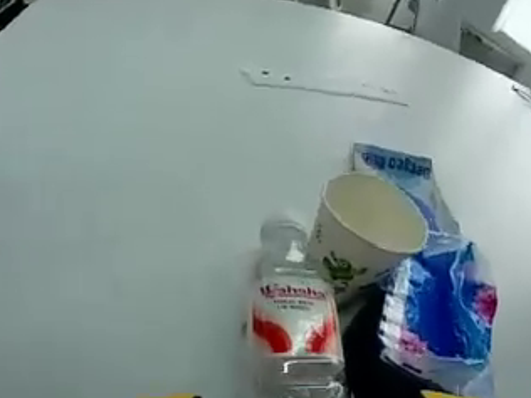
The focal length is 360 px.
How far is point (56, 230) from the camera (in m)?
0.218
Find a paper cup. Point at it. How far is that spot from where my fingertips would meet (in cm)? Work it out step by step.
Where the fingertips would meet: at (302, 380), depth ~ 12.4 cm
Paper cup: at (373, 246), depth ~ 19.9 cm
Ahead = object depth - fingertip depth = 19.9 - 12.4 = 7.5 cm
Right of the fingertips ~ 3.9 cm
Down from the fingertips ~ -4.9 cm
Distance = sqrt(ahead**2 + right**2 + down**2) = sqrt(7.5**2 + 3.9**2 + (-4.9)**2) = 9.8 cm
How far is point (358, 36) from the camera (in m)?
0.792
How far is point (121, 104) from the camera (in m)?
0.330
